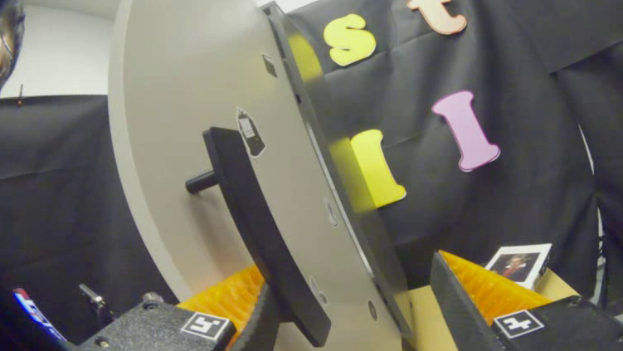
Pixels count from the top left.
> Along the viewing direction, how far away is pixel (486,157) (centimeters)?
~75.8 cm
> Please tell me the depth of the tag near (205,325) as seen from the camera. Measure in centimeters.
~7.0 cm
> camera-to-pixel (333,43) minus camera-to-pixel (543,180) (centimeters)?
~26.0 cm
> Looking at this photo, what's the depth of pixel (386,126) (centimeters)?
~90.7 cm
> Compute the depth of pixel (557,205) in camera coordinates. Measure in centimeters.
~69.5 cm
